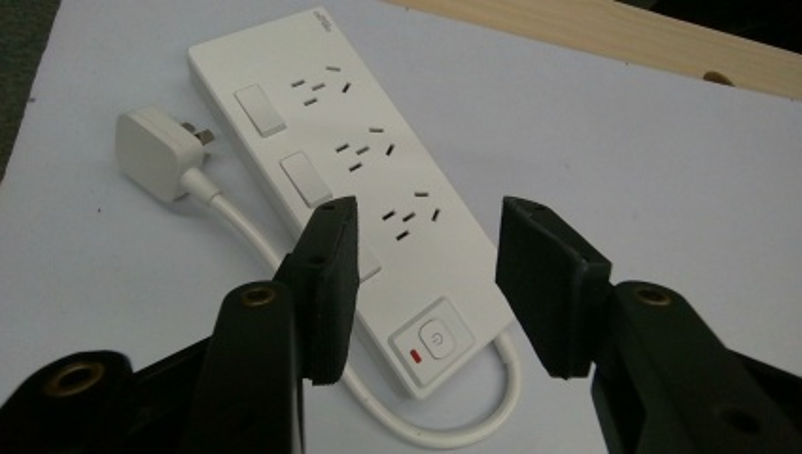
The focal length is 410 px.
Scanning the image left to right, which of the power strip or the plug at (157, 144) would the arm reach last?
the power strip
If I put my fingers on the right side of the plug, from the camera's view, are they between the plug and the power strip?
yes
